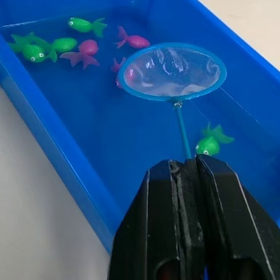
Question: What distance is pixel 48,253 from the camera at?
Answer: about 19.3 centimeters

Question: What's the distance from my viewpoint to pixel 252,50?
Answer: about 24.3 centimeters

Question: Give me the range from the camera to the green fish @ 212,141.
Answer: about 24.9 centimeters

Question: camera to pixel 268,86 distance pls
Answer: about 23.7 centimeters

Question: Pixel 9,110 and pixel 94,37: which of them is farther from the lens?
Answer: pixel 94,37

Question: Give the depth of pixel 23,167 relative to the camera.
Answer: about 22.5 centimeters

